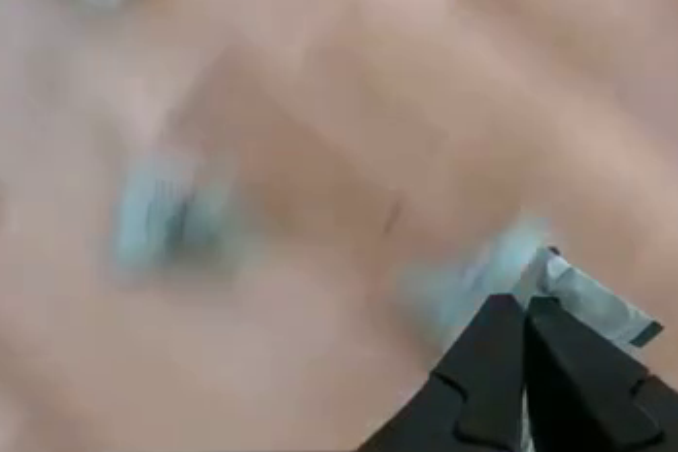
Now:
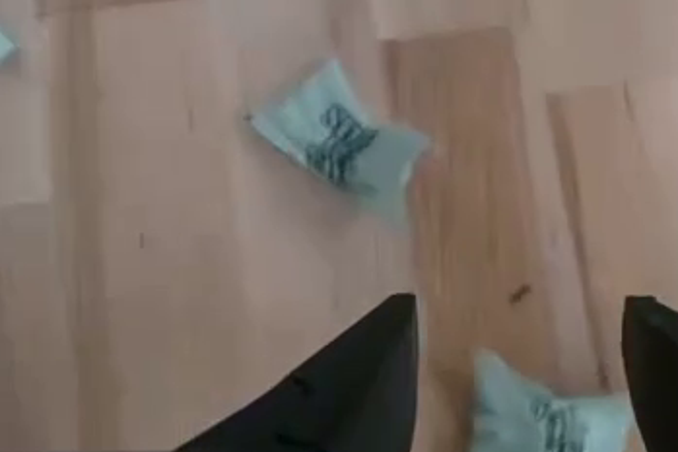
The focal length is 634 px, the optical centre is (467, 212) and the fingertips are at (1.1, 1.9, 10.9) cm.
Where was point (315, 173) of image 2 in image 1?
[175, 247]
